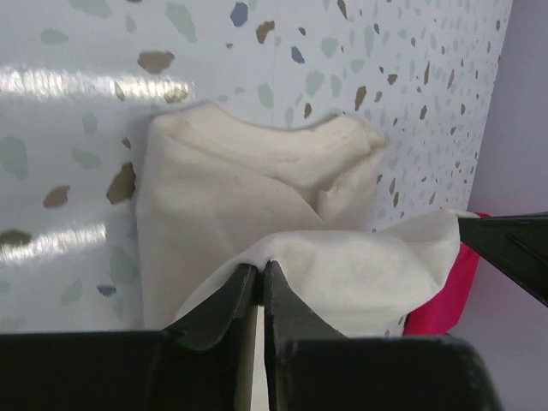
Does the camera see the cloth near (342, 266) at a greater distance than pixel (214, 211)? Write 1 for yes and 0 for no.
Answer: 0
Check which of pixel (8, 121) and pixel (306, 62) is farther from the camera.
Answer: pixel (306, 62)
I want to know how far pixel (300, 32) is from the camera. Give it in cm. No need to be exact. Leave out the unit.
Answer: 25
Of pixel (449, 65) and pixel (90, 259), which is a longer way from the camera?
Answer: pixel (449, 65)
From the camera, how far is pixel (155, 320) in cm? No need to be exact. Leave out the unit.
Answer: 21
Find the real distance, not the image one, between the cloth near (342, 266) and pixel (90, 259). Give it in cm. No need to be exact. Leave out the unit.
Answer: 14
